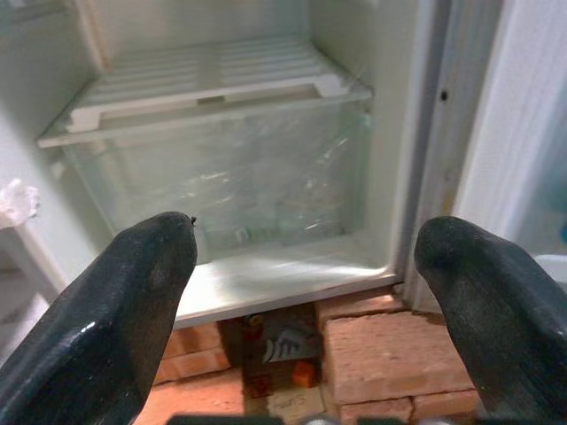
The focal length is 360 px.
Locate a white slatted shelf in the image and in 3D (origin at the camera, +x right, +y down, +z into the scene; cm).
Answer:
(205, 74), at (-10.2, -18.0, 46.2)

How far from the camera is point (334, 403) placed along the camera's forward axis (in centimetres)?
51.8

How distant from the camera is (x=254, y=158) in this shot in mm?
471

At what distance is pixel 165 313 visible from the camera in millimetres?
81

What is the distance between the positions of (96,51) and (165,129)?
0.287 meters

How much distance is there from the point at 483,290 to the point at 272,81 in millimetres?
392

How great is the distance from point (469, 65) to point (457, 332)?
10.82 inches

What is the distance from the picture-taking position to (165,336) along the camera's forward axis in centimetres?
8.4

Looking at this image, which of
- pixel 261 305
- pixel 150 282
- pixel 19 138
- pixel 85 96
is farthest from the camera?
pixel 261 305

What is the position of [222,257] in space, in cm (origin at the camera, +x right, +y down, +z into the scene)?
(-9.7, 6.7, 56.2)

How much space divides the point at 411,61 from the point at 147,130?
297 mm

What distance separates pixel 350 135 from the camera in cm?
47.4

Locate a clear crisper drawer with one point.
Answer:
(222, 186)

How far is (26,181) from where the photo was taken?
0.372 metres

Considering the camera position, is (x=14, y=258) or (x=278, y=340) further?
(x=278, y=340)

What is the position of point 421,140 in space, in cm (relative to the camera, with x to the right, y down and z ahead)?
(14.3, -7.8, 37.6)

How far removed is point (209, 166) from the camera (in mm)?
465

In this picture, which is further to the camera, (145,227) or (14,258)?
(14,258)

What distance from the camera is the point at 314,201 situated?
0.534m
